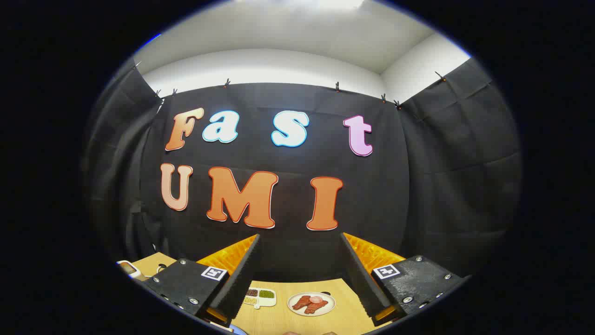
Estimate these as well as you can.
- distance camera point (356, 177)
(in millimeters) A rough figure will do.
- Approx. 722 millimetres.
- Which is the closer of the two, point (426, 202) or point (267, 264)?
- Point (426, 202).
- I want to know how far point (178, 151) is from the camera. (in millimeters) A rough figure will do.
- Approx. 693 millimetres.
